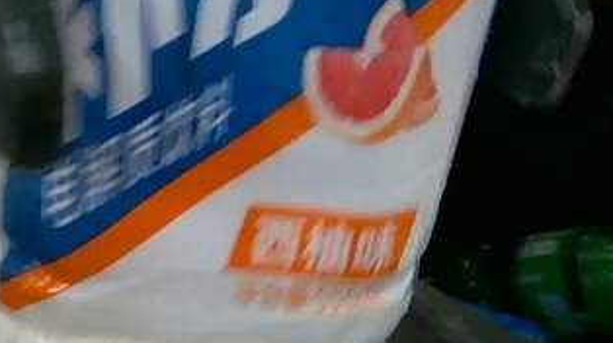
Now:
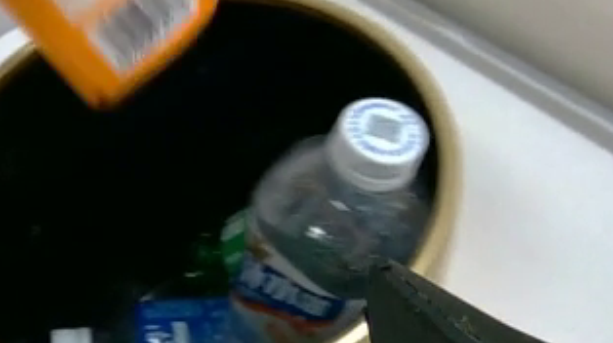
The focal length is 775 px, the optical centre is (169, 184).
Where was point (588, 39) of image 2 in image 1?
out of view
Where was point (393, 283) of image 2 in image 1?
on the gripper
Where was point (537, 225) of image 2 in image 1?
out of view
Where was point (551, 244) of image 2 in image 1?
out of view
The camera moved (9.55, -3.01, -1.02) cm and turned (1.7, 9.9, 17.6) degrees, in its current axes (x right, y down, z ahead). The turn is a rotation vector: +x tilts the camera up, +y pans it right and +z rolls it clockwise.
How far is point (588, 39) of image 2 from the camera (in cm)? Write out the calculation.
In image 1: out of view, so can't triangulate
Depth by eye ≈ 61.5 cm
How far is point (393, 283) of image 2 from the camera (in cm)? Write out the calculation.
In image 1: it moves with the camera, so can't triangulate
Depth by eye ≈ 13.3 cm
